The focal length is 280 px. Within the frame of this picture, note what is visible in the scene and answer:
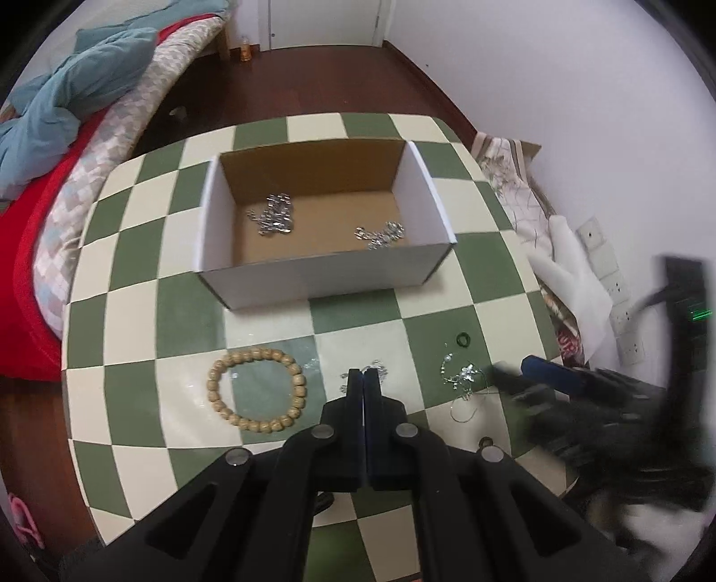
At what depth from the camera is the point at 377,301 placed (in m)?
0.240

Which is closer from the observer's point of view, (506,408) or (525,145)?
(506,408)

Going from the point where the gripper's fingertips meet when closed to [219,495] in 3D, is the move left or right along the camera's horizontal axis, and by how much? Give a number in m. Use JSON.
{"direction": "left", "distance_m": 0.034}

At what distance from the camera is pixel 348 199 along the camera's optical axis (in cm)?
27.3

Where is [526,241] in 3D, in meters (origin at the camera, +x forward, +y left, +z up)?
(0.597, -0.424, 0.160)

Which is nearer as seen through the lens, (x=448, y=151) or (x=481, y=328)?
(x=481, y=328)

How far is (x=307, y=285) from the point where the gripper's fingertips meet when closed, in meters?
0.099

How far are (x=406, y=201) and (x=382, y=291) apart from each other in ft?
0.302

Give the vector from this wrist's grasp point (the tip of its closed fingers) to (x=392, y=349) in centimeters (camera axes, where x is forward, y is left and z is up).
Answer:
(9.7, -2.7, -0.4)

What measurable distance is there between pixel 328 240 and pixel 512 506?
0.245 m

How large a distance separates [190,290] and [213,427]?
0.125m

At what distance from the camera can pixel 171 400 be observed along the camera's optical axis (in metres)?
0.185

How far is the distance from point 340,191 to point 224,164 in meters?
0.124

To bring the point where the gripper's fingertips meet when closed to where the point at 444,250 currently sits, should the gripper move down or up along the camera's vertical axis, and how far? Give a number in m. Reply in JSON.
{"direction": "up", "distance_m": 0.074}

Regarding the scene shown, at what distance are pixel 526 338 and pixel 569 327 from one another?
0.409 metres

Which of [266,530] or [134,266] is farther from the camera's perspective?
[134,266]

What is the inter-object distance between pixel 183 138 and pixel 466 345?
1.340 m

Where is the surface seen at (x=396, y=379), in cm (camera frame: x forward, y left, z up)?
(21.9, -3.0, -6.2)

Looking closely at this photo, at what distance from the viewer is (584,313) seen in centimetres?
47.4

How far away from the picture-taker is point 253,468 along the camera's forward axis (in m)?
0.061

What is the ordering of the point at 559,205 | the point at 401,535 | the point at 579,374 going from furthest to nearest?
the point at 559,205 → the point at 401,535 → the point at 579,374

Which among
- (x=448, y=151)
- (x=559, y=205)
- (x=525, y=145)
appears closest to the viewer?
(x=448, y=151)

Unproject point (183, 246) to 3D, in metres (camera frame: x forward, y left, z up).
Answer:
(0.234, 0.182, 0.059)

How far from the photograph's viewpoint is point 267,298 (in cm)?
21.6

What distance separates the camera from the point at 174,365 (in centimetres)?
19.6

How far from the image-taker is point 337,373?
0.705 ft

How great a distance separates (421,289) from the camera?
0.250 metres
